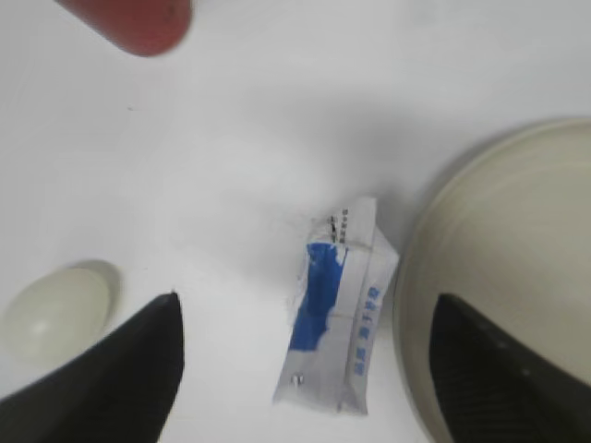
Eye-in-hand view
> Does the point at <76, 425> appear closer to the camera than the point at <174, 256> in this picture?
Yes.
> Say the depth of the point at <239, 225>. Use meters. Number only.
0.264
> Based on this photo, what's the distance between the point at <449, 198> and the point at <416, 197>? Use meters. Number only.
0.020
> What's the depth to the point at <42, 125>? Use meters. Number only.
0.279
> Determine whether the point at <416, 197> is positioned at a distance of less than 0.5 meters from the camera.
Yes.
